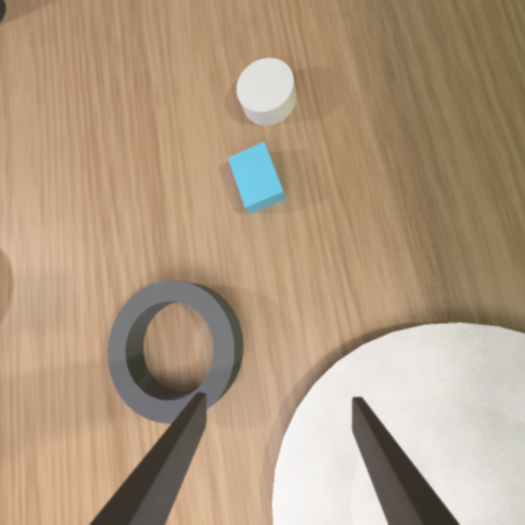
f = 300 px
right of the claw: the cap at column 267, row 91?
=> nope
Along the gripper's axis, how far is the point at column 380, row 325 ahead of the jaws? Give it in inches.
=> 3.9 in
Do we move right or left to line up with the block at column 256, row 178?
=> left
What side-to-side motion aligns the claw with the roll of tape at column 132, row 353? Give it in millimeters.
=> left 123 mm
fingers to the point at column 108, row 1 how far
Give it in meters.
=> 0.443 m
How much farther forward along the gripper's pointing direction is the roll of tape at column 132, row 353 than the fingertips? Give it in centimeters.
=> 11.3 cm
